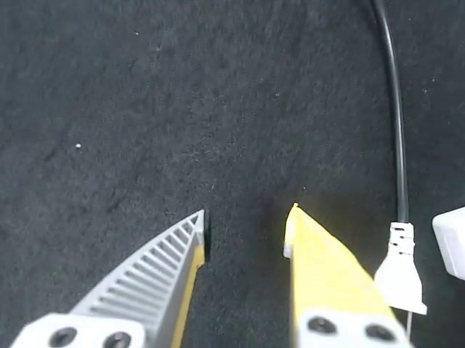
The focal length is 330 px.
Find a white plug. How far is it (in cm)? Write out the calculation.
Location: (397, 280)
Endpoints: (390, 232), (403, 309)
Apparent size = sqrt((403 - 390)^2 + (309 - 232)^2) = 78 px
True size: about 3.3 cm
Distance from the camera = focal length * true size / apparent size = 330 * 3.3 / 78 = 14.0 cm
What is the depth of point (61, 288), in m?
0.16
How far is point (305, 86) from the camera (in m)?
0.16
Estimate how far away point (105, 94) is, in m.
0.17
